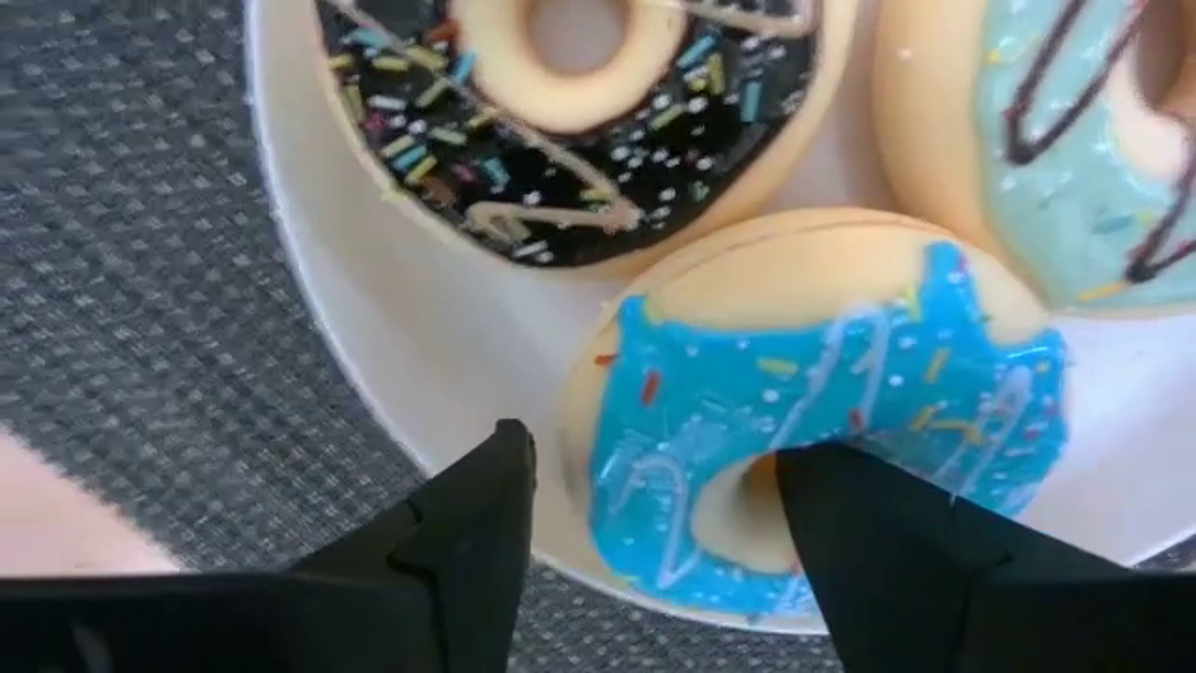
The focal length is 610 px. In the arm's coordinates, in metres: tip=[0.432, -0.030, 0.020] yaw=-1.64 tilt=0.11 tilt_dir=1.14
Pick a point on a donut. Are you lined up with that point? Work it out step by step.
Donut: at (821, 430)
Spot straight below the gripper: (657, 443)
Offset right in the picture: about 0.023 m
Offset up in the picture: about 0.013 m
Picture right, in the arm's axes = (cos(yaw), sin(yaw)) = (cos(-1.64), sin(-1.64)) = (-0.069, -0.998)
Picture up, in the arm's axes = (-sin(yaw), cos(yaw)) = (0.998, -0.069)
Move = offset right * picture right + offset up * picture up = 0.023 * (-0.069, -0.998) + 0.013 * (0.998, -0.069) = (0.011, -0.024) m
Target = tip + move = (0.432, -0.030) + (0.011, -0.024) = (0.443, -0.054) m
Length of the move = sqrt(0.011^2 + (-0.024)^2) = 0.026 m
Lined up (within 0.02 m)? 0.026 >= 0.02, so no
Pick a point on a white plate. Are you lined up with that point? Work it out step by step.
White plate: at (404, 365)
Spot straight below the gripper: (657, 443)
Offset right in the picture: about -0.050 m
Offset up in the picture: about 0.010 m
Picture right, in the arm's axes = (cos(yaw), sin(yaw)) = (cos(-1.64), sin(-1.64)) = (-0.069, -0.998)
Picture up, in the arm's axes = (-sin(yaw), cos(yaw)) = (0.998, -0.069)
Move = offset right * picture right + offset up * picture up = -0.050 * (-0.069, -0.998) + 0.010 * (0.998, -0.069) = (0.013, 0.049) m
Target = tip + move = (0.432, -0.030) + (0.013, 0.049) = (0.445, 0.019) m
Length of the move = sqrt(0.013^2 + 0.049^2) = 0.051 m
Lined up (within 0.02 m)? 0.051 >= 0.02, so no
